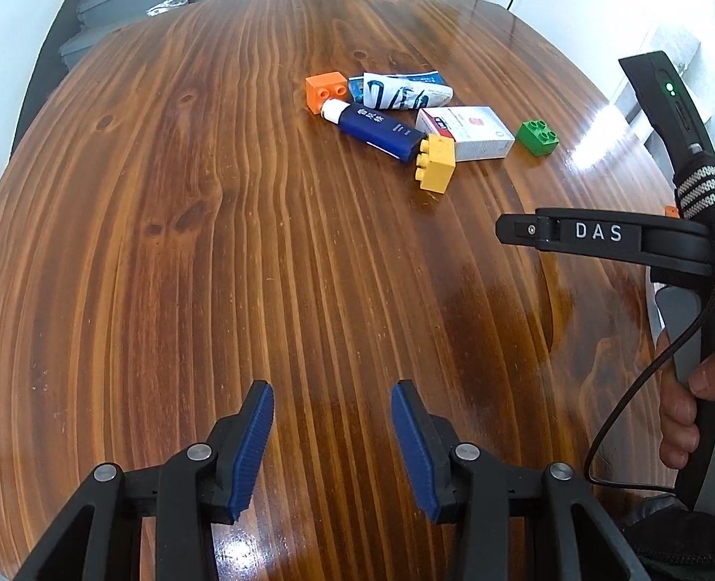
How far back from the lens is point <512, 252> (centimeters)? 21.8cm
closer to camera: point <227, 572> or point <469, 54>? point <227, 572>
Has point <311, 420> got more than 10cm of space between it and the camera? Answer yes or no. yes
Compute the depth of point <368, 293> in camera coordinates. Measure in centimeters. 19.7cm
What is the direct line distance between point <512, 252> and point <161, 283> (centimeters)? 24.2cm
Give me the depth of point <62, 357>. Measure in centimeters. 16.0cm
